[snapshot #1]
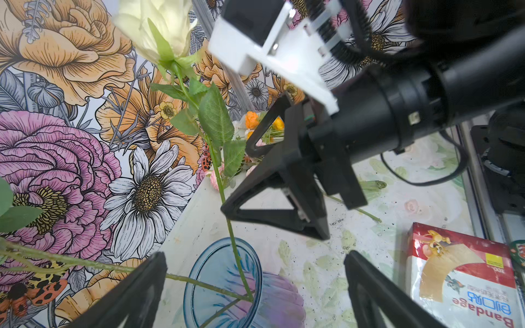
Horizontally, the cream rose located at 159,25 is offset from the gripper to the left.
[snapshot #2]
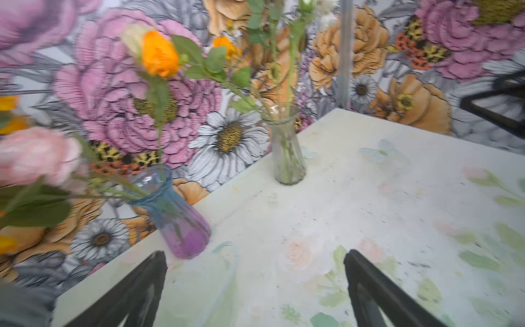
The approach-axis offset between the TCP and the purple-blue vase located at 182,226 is 10.1 inches.
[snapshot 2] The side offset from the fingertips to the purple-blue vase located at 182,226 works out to 6.6 inches left.
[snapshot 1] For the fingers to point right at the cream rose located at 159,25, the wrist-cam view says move up.
